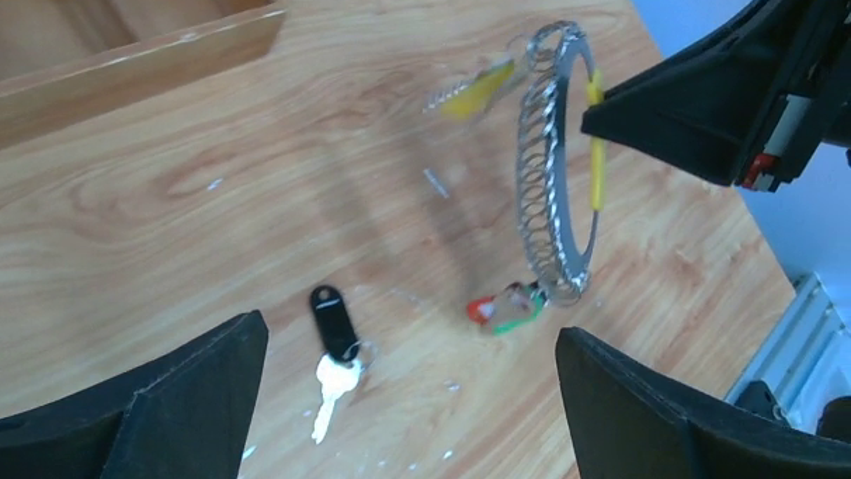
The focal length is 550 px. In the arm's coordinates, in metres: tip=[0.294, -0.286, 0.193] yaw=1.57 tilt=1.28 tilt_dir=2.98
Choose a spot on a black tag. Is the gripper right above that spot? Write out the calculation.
Black tag: at (332, 344)
Going straight down, the gripper lands at: (254, 401)
Gap right in the image ≈ 0.041 m
Gap up in the image ≈ 0.036 m
Image right, in the arm's axes = (cos(yaw), sin(yaw)) = (cos(1.57), sin(1.57)) = (0.001, 1.000)
Image up, in the arm's axes = (-sin(yaw), cos(yaw)) = (-1.000, 0.001)
Move = gap right × image right + gap up × image up = 0.041 × (0.001, 1.000) + 0.036 × (-1.000, 0.001) = (-0.036, 0.041) m
Goal = tip + move = (0.294, -0.286) + (-0.036, 0.041) = (0.258, -0.245) m
Distance to move = √((-0.036)² + 0.041²) = 0.055 m
Lined up (within 0.02 m)? 0.055 ≥ 0.02, so no
